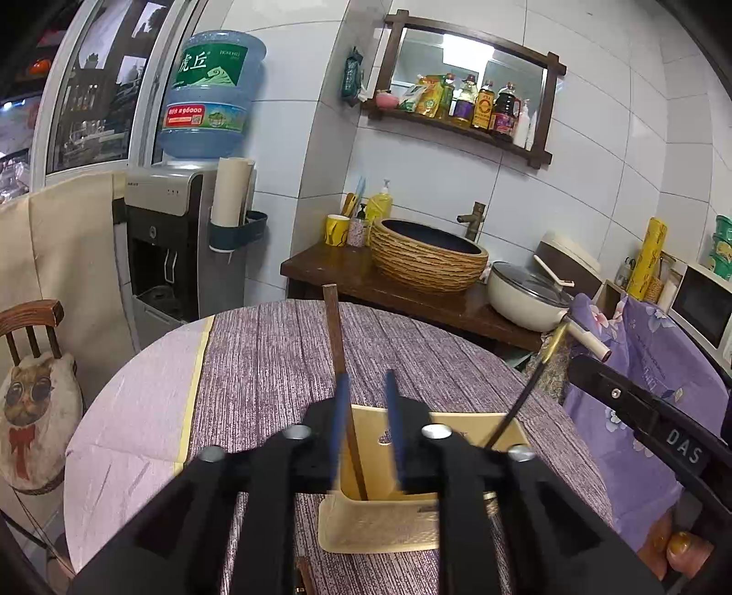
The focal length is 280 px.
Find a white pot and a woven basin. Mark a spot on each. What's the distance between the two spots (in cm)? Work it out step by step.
White pot: at (525, 298), depth ≈ 66.1 cm
Woven basin: at (427, 256), depth ≈ 70.6 cm
Gap across the image ≈ 28.5 cm
Depth gap = 70.6 − 66.1 = 4.5 cm
Distance = √(gap across the image² + depth gap²) = √(28.5² + 4.5²) = 28.9 cm
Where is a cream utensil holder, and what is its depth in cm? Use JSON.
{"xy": [379, 526], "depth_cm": 13.9}
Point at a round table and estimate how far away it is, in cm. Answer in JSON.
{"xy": [274, 357], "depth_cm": 41.5}
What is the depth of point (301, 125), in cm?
65.8
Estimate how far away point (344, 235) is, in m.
1.02
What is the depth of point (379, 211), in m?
1.03
